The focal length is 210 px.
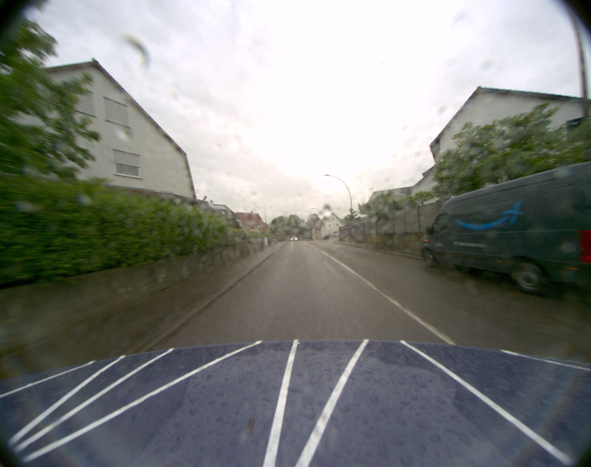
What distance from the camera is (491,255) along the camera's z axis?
5.38 meters

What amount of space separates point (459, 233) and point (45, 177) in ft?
32.4

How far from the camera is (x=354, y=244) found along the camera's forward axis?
25899 millimetres

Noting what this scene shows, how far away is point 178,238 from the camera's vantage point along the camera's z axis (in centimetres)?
641

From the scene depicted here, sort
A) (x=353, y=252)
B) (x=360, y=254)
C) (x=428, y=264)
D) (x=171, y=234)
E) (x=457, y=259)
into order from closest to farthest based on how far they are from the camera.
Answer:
(x=171, y=234) < (x=457, y=259) < (x=428, y=264) < (x=360, y=254) < (x=353, y=252)

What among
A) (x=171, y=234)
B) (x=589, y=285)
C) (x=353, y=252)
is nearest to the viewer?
(x=589, y=285)

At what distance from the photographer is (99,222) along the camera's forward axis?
3.83 m

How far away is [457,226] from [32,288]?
968cm

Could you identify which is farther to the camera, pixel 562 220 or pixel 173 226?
pixel 173 226

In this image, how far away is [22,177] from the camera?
10.5 ft

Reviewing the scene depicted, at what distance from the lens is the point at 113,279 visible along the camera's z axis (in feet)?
14.4

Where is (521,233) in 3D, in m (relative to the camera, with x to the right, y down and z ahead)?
(5.03, -0.06, 4.64)

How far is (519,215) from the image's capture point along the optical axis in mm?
4669

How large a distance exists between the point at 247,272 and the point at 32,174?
21.3 feet

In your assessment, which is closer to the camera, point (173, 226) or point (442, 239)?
point (173, 226)

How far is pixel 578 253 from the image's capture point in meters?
3.70

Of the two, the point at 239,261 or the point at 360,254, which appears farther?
the point at 360,254

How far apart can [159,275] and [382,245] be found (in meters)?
18.4

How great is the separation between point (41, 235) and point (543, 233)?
8.86 m

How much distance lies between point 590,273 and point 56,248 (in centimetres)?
885

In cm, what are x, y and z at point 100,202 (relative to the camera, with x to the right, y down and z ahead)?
(-374, -63, 395)

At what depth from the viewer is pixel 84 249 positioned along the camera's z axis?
371 centimetres

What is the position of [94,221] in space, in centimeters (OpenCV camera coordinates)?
(-373, -26, 382)
